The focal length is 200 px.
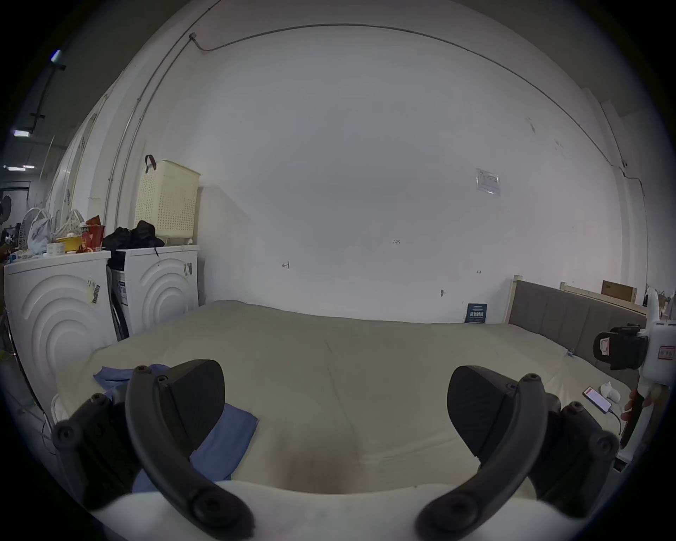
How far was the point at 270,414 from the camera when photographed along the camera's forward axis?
0.380 metres

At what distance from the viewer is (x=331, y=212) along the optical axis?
1.136 meters

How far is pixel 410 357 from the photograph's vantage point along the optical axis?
0.696 meters

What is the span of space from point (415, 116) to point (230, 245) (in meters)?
1.536

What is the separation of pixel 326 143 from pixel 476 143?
1094 millimetres

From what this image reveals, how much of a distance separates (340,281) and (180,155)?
1683 mm

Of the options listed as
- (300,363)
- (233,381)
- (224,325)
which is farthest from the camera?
(224,325)

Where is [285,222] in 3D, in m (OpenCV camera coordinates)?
(-0.322, -0.295, 1.154)

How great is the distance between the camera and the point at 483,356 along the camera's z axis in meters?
0.655

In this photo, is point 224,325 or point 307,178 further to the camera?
point 307,178

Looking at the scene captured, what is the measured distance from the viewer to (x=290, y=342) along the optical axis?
76.3 cm

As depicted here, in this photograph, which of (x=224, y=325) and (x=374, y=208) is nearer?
(x=224, y=325)

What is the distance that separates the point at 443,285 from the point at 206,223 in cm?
164.7

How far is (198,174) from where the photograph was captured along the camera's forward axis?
1032 millimetres

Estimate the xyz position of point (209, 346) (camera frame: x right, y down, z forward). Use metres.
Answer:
(-0.478, 0.280, 0.609)

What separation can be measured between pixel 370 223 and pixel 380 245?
0.461 ft

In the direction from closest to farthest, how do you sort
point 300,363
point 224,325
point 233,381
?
point 233,381 < point 300,363 < point 224,325

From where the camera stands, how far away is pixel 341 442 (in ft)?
1.052

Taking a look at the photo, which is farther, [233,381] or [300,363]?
[300,363]

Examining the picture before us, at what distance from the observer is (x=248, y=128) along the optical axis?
1.097 m

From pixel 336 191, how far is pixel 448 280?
2.883ft

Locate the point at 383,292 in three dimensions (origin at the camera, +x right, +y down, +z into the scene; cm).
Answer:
(26.9, 12.6, 116.7)

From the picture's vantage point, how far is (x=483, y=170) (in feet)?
3.447
